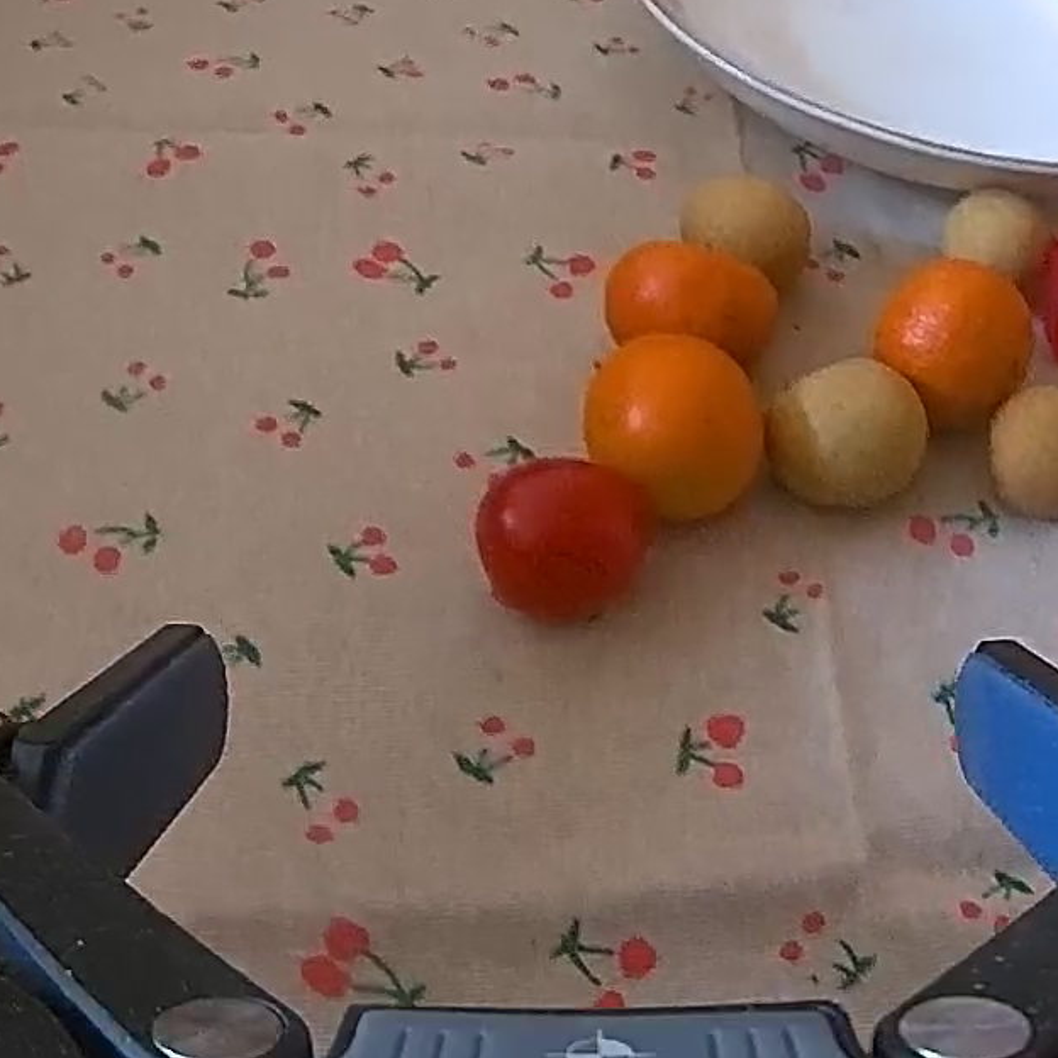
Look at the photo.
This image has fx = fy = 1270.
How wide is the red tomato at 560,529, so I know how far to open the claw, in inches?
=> Something like 1 inch.
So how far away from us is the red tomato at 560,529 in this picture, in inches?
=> The depth is 8 inches.
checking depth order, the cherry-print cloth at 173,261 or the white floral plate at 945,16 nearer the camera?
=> That would be the cherry-print cloth.
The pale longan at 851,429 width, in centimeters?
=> Around 3 centimeters across.
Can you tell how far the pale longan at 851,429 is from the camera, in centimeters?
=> Close to 23 centimeters.
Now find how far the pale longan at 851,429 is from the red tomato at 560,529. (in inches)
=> Roughly 2 inches in a straight line.
